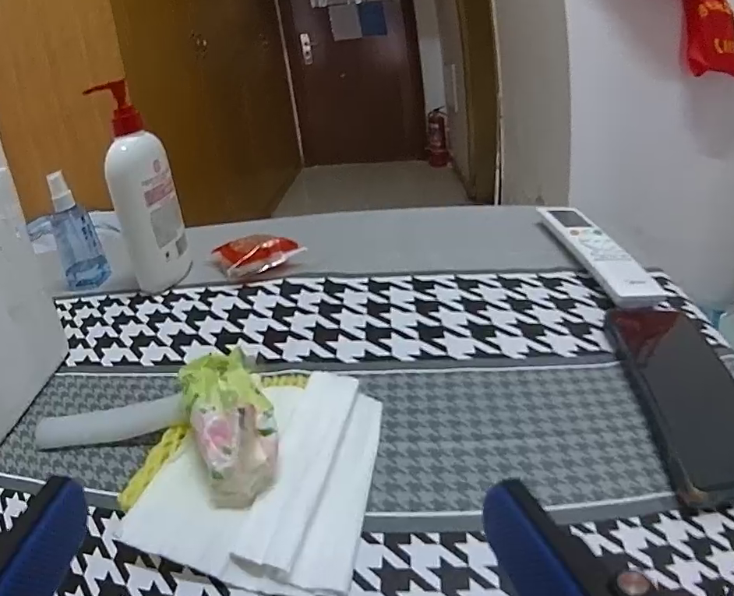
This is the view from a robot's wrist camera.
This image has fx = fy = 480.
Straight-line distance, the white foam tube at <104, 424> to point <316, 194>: 10.1 feet.
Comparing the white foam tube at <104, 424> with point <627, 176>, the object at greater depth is point <627, 176>.
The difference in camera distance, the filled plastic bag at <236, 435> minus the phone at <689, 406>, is -0.1 feet.
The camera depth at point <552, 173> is 4.5 feet.
